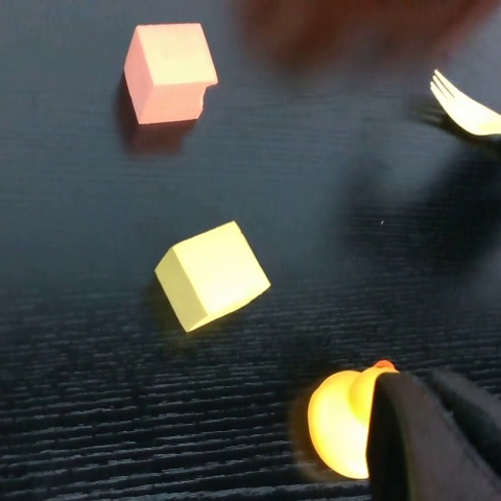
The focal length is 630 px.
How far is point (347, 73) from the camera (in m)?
0.42
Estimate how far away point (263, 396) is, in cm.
31.7
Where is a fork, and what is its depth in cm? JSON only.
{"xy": [477, 119], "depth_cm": 43.2}
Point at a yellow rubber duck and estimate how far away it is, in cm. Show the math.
Location: (340, 404)
Edge pixels: (331, 467), (357, 371)
Size in the image = √((357 − 331)² + (467 − 371)²) = 99 px
Physical size ≈ 4.8 cm
Distance from the camera = focal length × physical size / size in the image = 630 × 4.8 / 99 = 30.5 cm
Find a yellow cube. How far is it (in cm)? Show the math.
Location: (211, 273)
Edge pixels: (167, 296), (253, 253)
Size in the image = √((253 − 167)² + (296 − 253)²) = 96 px
Physical size ≈ 4.9 cm
Distance from the camera = focal length × physical size / size in the image = 630 × 4.9 / 96 = 32.2 cm
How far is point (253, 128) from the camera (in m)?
0.38
